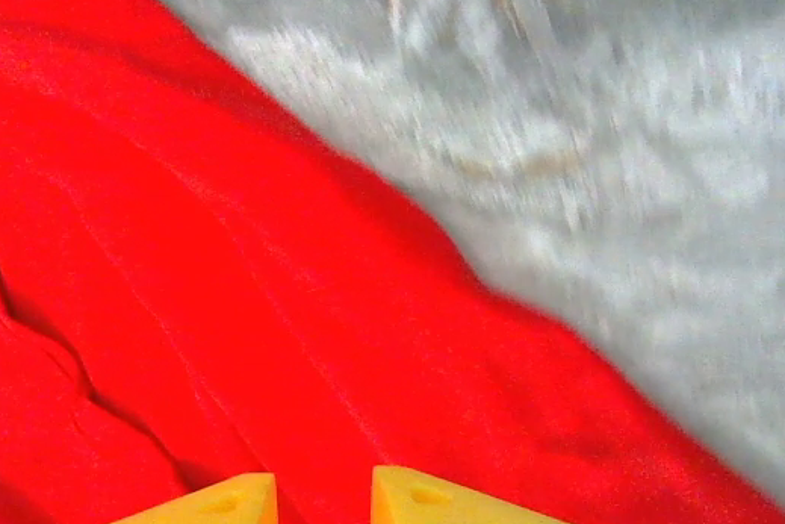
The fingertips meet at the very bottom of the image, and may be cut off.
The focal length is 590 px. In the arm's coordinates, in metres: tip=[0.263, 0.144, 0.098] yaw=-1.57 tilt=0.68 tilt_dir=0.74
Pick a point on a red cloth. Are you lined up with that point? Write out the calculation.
Red cloth: pixel (120, 296)
Spot straight below the gripper: (462, 408)
Gap right in the image ≈ -0.128 m
Gap up in the image ≈ 0.033 m
Image right, in the arm's axes = (cos(yaw), sin(yaw)) = (cos(-1.57), sin(-1.57)) = (0.001, -1.000)
Image up, in the arm's axes = (-sin(yaw), cos(yaw)) = (1.000, 0.001)
Move = gap right × image right + gap up × image up = -0.128 × (0.001, -1.000) + 0.033 × (1.000, 0.001) = (0.033, 0.128) m
Target = tip + move = (0.263, 0.144) + (0.033, 0.128) = (0.296, 0.272) m
Distance to move = √(0.033² + 0.128²) = 0.132 m
Lined up (within 0.02 m)? 0.132 ≥ 0.02, so no
